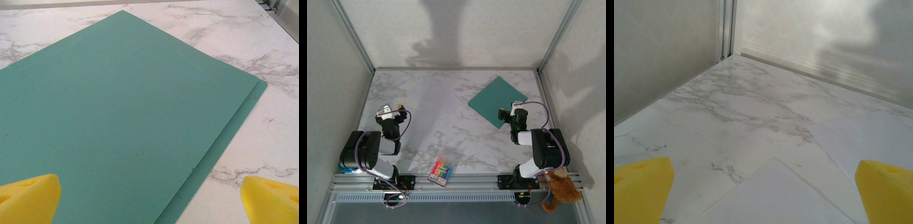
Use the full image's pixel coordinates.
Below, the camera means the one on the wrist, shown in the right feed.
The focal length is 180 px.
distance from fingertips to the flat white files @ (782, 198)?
roughly 12.4 centimeters
